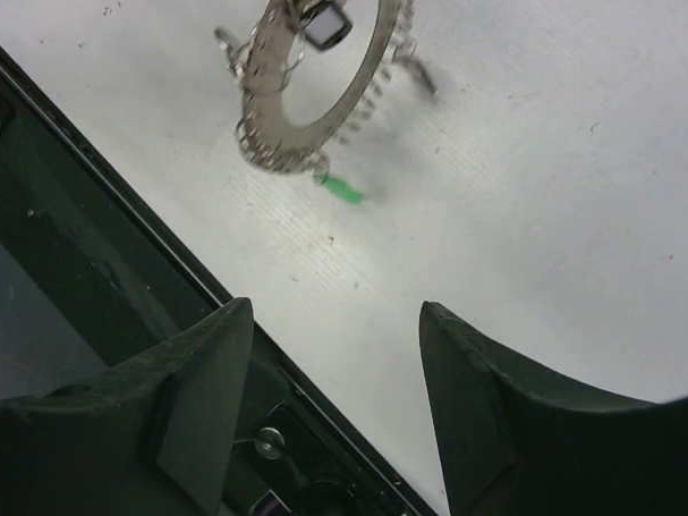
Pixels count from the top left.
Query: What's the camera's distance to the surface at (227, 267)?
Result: 42.0 cm
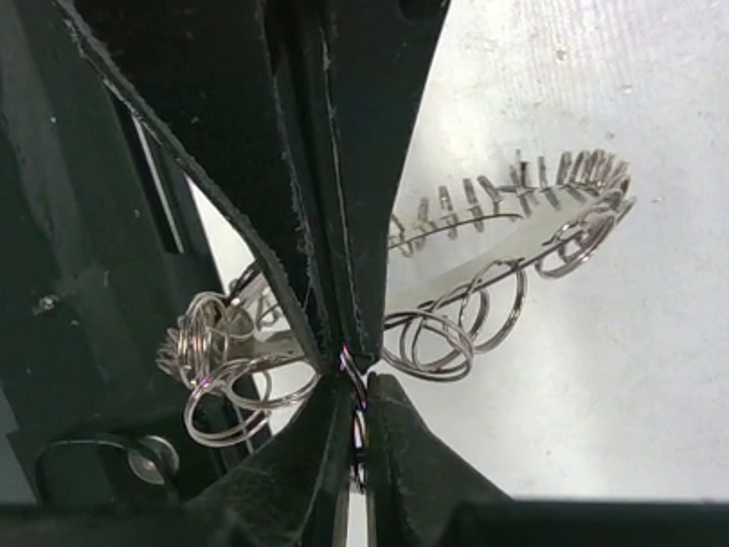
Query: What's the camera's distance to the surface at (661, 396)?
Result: 35.6 cm
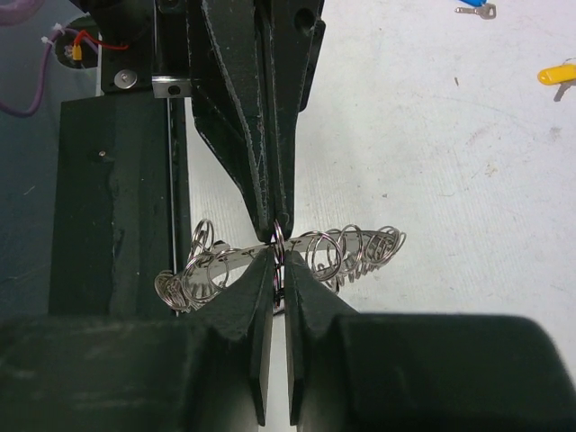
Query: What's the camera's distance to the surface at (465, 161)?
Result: 41.0 cm
